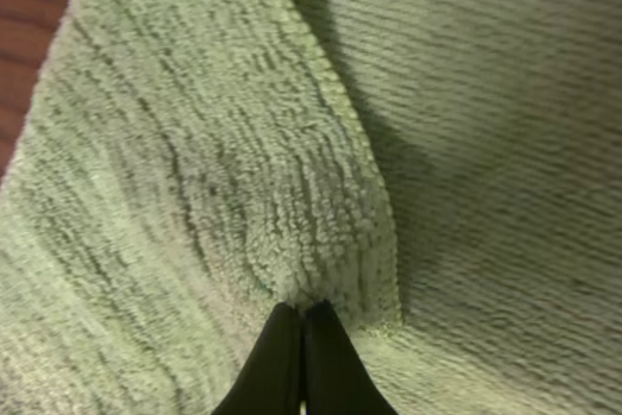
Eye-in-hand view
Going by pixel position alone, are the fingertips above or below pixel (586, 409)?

In the 2D image, the fingertips are above pixel (586, 409).

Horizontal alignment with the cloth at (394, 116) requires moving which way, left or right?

Right for the cloth at (394, 116).

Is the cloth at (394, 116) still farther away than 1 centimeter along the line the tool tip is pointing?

Yes.

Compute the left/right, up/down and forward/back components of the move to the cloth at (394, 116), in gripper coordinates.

It's 2.1 cm to the right, 4.0 cm up and 2.3 cm forward.

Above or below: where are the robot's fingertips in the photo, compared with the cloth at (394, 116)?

In the photo, the robot's fingertips are below the cloth at (394, 116).

